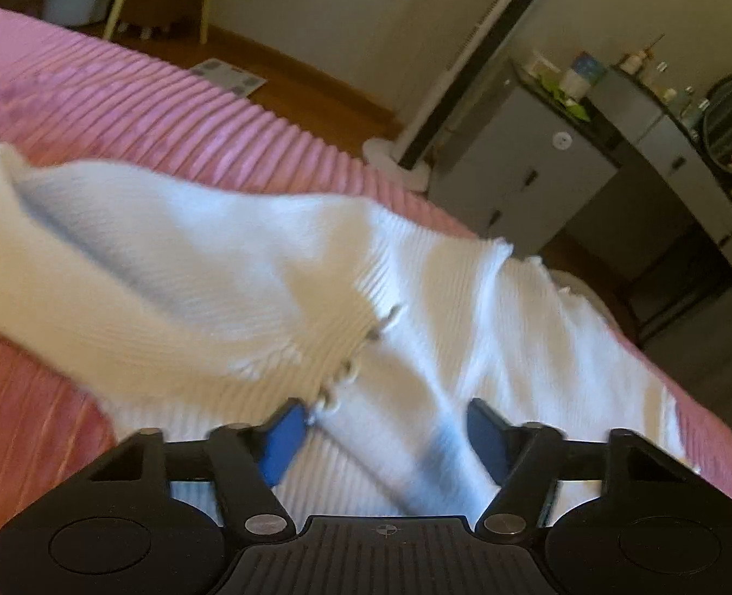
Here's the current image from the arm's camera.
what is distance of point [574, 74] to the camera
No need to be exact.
Looks like 1.07 metres.
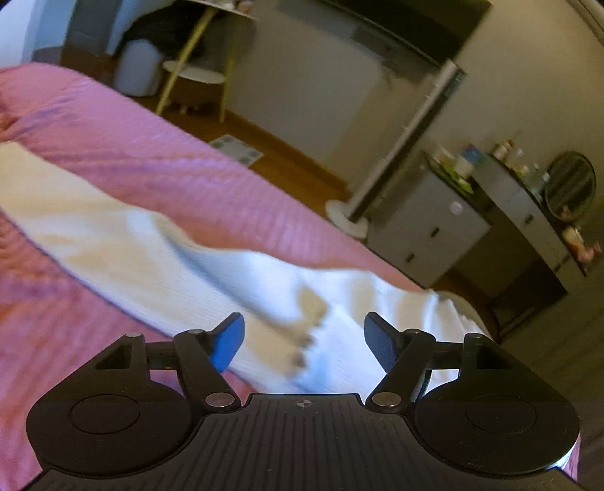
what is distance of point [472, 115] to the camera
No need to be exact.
Looks like 1.13 metres.
